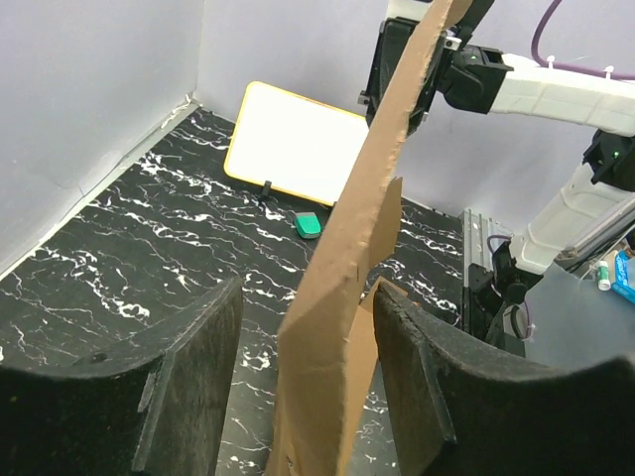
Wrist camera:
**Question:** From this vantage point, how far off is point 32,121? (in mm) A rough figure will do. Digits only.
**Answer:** 526

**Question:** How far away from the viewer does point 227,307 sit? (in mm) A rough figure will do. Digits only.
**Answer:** 125

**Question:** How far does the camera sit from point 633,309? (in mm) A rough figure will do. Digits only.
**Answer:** 920

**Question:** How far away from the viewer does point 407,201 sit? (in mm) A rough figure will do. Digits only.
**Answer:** 935

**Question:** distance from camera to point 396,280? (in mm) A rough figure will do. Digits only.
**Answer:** 760

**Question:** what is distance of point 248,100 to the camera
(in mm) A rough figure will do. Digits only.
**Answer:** 790

